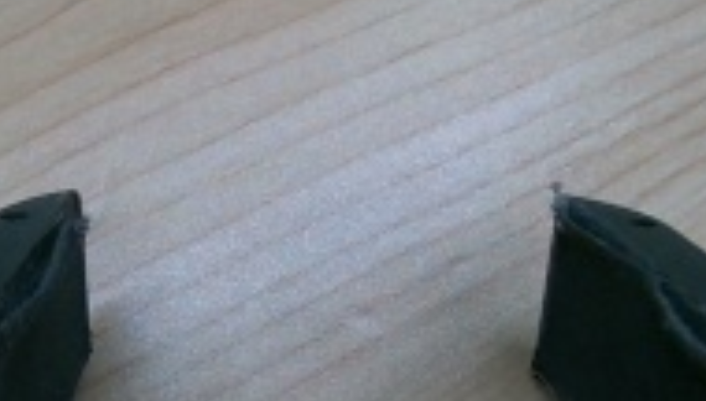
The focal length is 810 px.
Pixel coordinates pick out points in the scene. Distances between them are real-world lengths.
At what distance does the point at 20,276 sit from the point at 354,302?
0.165ft

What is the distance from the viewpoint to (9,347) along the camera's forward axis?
6.6cm

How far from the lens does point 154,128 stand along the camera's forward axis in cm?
12.2

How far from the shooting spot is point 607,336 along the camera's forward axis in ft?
0.276

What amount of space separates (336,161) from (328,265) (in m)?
0.017

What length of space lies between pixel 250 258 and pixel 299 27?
44 millimetres

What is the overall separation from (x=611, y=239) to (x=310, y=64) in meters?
0.063

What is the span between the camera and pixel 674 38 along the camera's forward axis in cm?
14.4

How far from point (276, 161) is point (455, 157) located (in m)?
0.027

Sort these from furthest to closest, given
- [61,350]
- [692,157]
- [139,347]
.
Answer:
[692,157] > [139,347] > [61,350]

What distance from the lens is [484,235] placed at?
120 millimetres

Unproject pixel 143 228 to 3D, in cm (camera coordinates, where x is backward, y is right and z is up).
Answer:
(-11.3, -3.0, -0.4)

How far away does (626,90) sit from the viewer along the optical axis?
0.137 metres

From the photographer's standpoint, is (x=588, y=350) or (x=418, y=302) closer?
(x=588, y=350)

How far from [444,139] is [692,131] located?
39 millimetres

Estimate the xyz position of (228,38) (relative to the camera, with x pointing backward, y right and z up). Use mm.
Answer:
(-133, -21, 27)

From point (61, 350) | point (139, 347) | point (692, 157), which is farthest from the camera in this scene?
point (692, 157)

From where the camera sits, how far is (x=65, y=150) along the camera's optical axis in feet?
0.387

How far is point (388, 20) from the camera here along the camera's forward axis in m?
0.139

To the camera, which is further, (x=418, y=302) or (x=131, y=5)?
(x=131, y=5)

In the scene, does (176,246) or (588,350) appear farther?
(176,246)

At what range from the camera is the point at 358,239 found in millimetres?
117

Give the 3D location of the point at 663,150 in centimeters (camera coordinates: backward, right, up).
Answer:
(-13.1, 4.7, 0.8)
